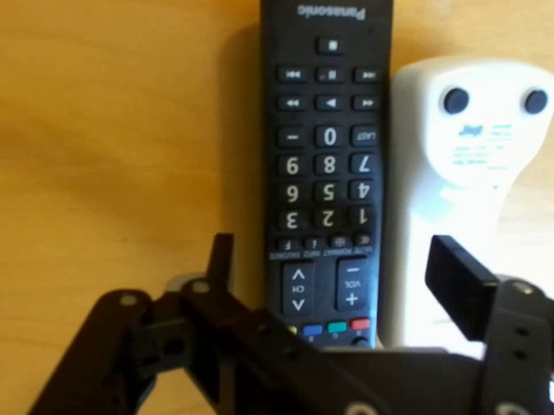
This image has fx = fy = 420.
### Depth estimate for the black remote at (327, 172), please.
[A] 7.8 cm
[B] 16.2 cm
B

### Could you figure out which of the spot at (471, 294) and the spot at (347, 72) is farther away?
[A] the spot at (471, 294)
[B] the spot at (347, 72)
B

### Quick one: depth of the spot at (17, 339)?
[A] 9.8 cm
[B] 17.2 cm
B

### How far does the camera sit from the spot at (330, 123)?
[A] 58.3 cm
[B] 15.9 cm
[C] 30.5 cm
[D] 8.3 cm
B

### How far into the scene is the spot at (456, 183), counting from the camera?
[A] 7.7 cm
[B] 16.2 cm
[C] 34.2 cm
B

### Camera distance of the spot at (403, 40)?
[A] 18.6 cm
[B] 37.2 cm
A

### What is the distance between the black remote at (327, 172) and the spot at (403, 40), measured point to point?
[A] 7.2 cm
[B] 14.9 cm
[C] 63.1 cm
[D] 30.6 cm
A

